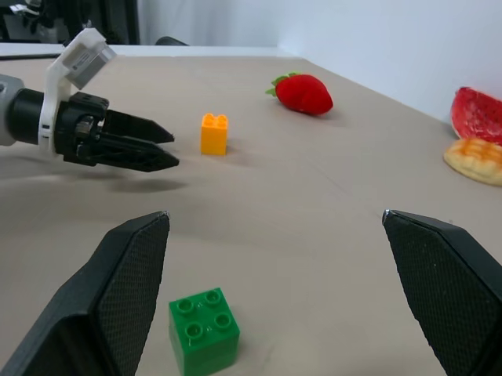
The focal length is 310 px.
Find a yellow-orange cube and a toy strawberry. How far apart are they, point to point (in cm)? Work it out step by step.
Yellow-orange cube: at (215, 125), depth ≈ 35.6 cm
Toy strawberry: at (300, 92), depth ≈ 49.9 cm
Difference in the image plane ≈ 14.7 cm
Depth difference = 49.9 - 35.6 = 14.3 cm
Distance = sqrt(difference in the image plane^2 + depth difference^2) = sqrt(14.7^2 + 14.3^2) = 20.5 cm
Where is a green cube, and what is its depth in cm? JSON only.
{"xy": [205, 332], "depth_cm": 15.7}
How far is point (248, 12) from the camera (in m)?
0.989
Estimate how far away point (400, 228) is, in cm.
9.0
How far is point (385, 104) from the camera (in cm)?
63.3
